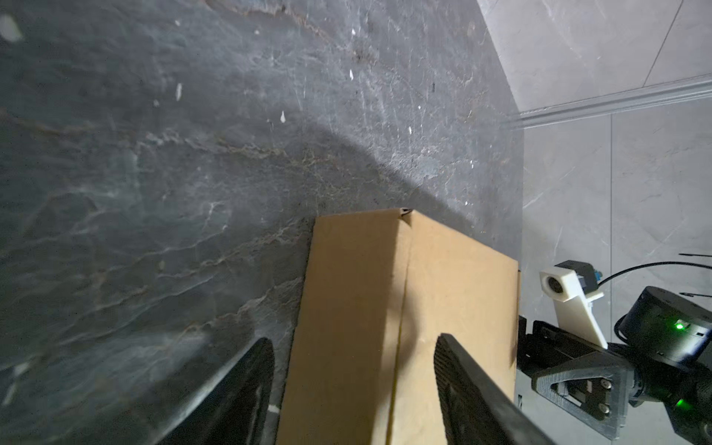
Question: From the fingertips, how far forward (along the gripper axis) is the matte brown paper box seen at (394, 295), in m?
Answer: 0.010

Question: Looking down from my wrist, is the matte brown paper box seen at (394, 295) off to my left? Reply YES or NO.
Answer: NO

